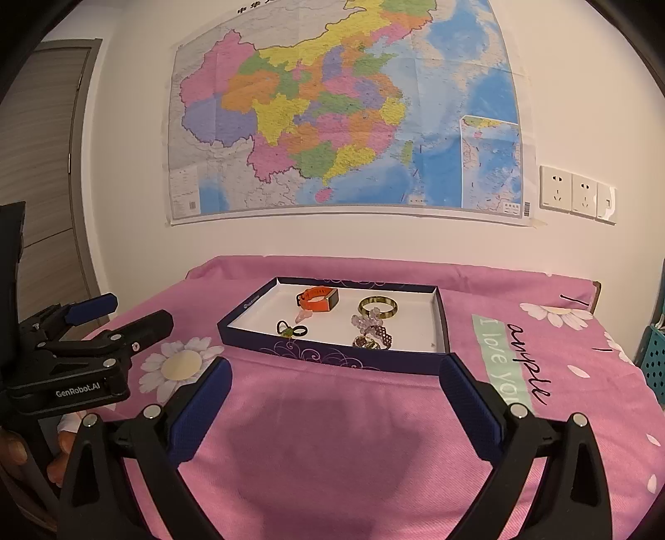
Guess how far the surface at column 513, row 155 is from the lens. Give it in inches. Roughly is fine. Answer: Roughly 14 in from the viewpoint.
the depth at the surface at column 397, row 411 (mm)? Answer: Maybe 217 mm.
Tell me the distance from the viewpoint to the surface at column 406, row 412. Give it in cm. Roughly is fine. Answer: 21 cm from the camera.
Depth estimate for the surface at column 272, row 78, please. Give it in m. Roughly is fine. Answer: 0.42 m.
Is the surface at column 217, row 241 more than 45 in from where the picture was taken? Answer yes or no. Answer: no
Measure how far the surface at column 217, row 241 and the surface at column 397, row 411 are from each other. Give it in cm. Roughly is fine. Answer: Best guess: 60 cm.
